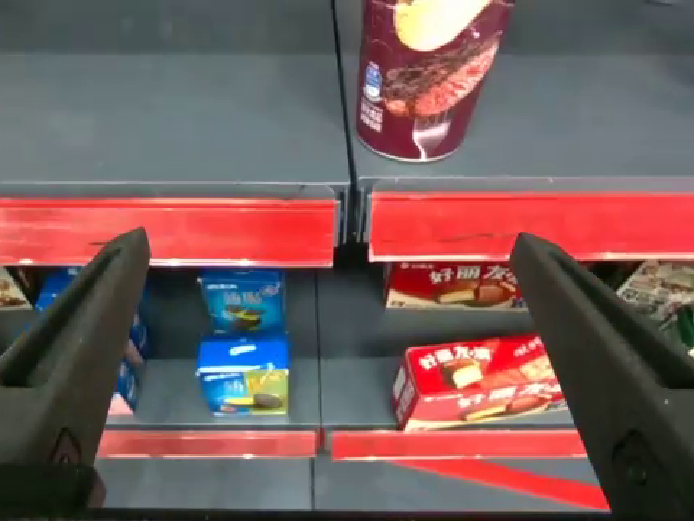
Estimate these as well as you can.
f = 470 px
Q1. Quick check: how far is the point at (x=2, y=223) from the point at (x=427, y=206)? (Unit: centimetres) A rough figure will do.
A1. 24 cm

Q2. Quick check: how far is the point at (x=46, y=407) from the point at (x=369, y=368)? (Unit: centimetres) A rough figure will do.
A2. 57 cm

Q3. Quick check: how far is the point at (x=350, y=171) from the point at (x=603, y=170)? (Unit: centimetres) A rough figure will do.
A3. 14 cm

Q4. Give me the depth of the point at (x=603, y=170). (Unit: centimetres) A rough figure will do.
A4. 28 cm

